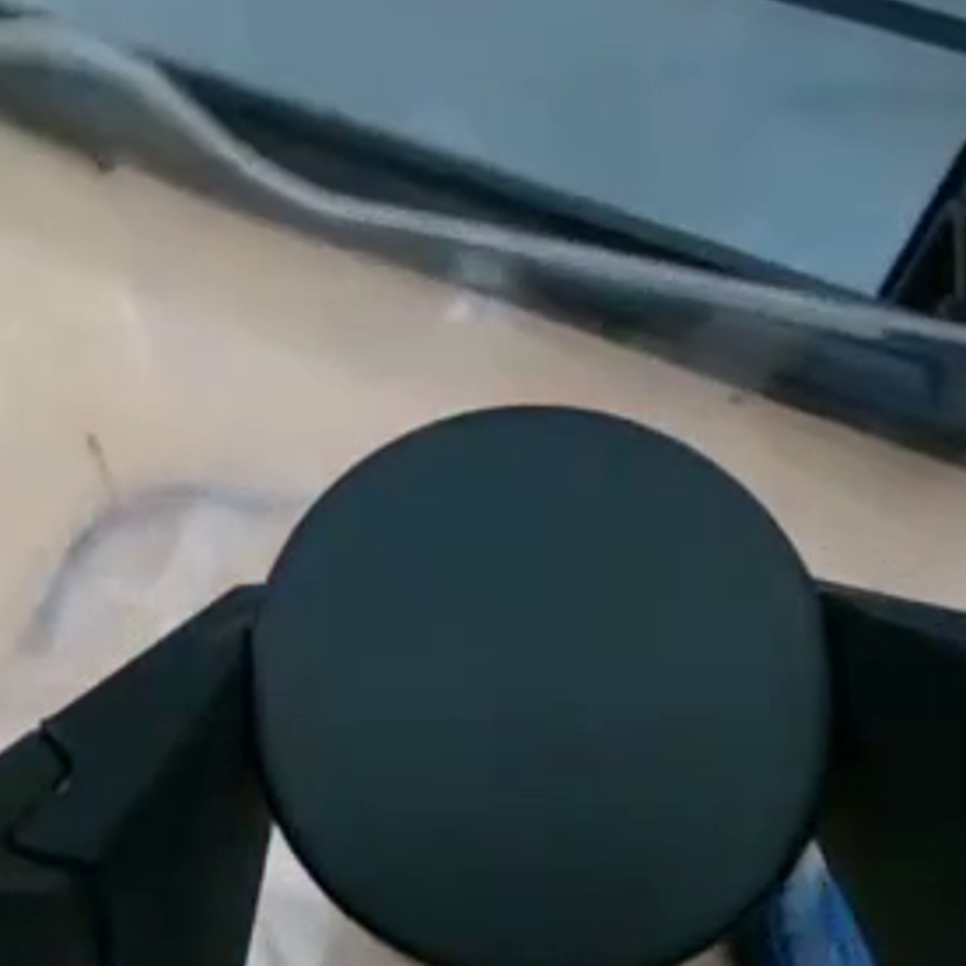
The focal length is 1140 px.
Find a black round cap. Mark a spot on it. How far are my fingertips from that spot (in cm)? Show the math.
Where the fingertips would meet: at (539, 637), depth ≈ 10.9 cm
Black round cap: at (547, 673), depth ≈ 8.7 cm
Forward = object depth - fingertip depth = 8.7 - 10.9 = -2.2 cm
Right of the fingertips ≈ -0.1 cm
Down from the fingertips ≈ -0.1 cm
Distance = √(forward² + right² + down²) = √((-2.2)² + (-0.1)² + (-0.1)²) = 2.2 cm
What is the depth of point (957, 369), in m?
0.23
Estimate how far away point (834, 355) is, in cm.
24.3
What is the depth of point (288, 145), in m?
0.27
